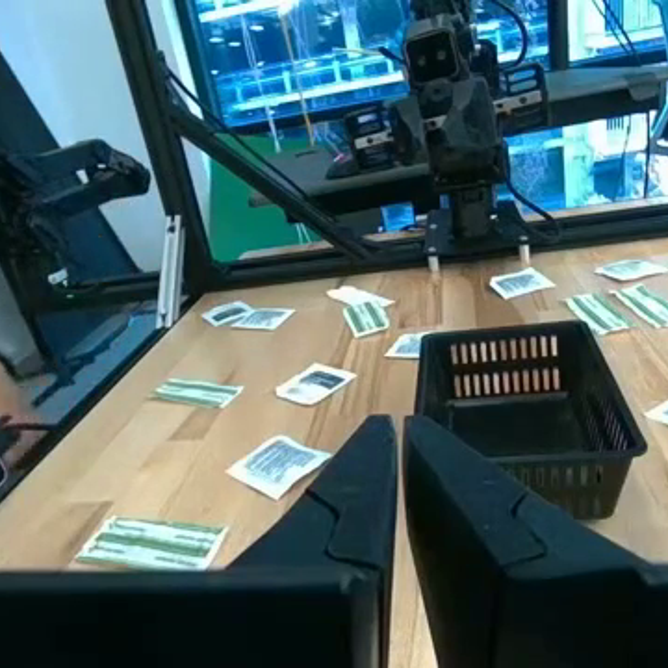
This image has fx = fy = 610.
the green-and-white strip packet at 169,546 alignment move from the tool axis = left by 119 mm, down by 192 mm
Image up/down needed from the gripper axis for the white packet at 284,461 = down
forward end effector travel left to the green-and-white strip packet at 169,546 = 199 mm
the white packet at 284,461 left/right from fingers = left by 55 mm
